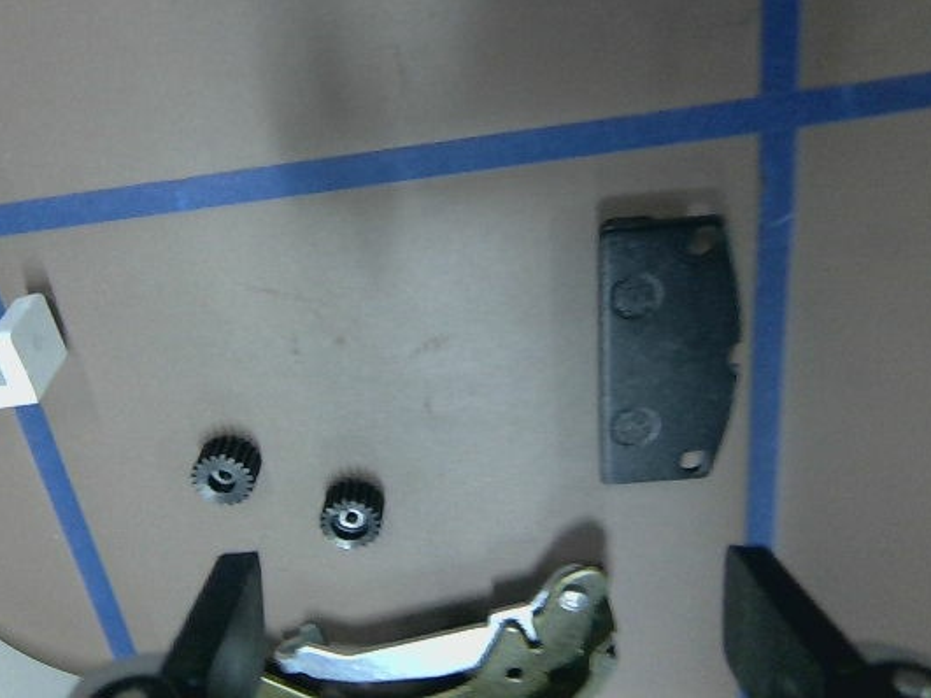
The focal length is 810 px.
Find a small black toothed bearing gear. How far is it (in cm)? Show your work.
Pixel: (353, 512)
Endpoints: (352, 479), (352, 548)
Apparent span = 548 - 479 = 69 px
Actual span ≈ 2.4 cm
Depth = focal length · actual span / apparent span = 810 · 2.4 / 69 = 28.2 cm
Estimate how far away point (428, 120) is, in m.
0.23
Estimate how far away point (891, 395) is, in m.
0.26
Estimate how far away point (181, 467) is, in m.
0.28
